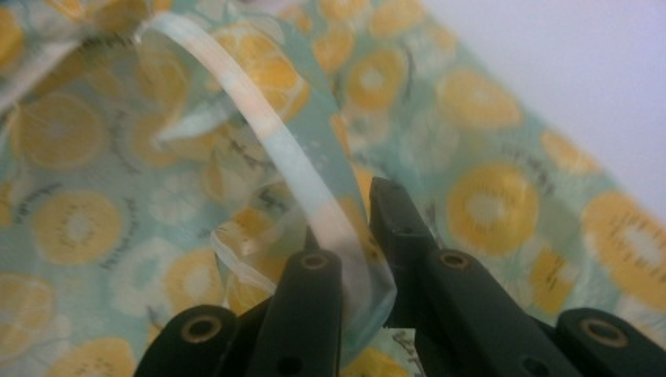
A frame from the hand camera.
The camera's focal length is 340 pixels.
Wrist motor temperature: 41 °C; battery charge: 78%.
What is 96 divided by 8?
96 divided by 8 is 12.
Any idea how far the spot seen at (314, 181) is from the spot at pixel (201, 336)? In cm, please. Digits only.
4.7
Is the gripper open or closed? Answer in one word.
Closed
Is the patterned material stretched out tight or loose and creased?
Loose and creased.
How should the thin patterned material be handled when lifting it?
Pinch the edge and lift gently.
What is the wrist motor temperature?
The wrist motor temperature is 41 °C.
